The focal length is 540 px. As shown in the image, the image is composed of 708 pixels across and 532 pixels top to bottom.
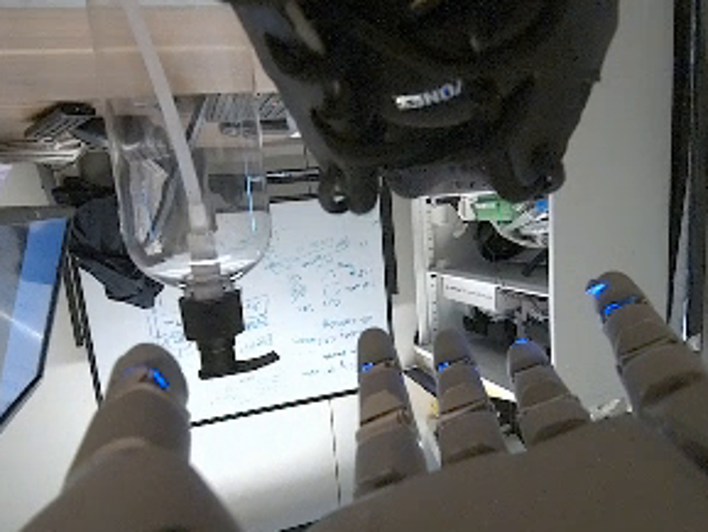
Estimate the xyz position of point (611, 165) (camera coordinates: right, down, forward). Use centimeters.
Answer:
(75.7, -26.5, 161.6)

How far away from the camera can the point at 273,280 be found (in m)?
2.182

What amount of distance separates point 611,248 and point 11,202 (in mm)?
2156

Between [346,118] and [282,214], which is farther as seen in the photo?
[282,214]

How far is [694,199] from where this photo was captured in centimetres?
164.1

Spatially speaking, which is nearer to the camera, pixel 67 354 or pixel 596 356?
pixel 596 356

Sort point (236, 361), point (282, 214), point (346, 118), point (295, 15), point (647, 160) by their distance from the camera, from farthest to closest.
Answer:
1. point (282, 214)
2. point (647, 160)
3. point (236, 361)
4. point (346, 118)
5. point (295, 15)

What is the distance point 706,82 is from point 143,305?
177.9cm

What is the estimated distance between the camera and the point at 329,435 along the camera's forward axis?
8.414 ft

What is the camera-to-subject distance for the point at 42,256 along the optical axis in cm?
102.4

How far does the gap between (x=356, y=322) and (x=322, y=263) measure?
0.908ft

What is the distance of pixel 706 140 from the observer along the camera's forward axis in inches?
63.57

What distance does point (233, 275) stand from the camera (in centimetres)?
26.7

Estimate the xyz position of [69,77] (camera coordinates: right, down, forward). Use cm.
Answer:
(-24.5, -14.7, 49.0)

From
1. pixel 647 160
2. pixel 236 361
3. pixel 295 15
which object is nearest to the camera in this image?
pixel 295 15

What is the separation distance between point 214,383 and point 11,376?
1228 millimetres

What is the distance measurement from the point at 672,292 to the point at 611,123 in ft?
1.794

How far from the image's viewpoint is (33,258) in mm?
962

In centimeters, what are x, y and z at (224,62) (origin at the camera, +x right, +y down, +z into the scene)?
(-6.0, -8.6, 26.4)

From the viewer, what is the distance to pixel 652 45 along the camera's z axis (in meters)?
1.617

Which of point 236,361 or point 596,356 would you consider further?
point 596,356

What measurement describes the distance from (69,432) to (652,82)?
95.47 inches

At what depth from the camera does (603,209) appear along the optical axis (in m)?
1.622
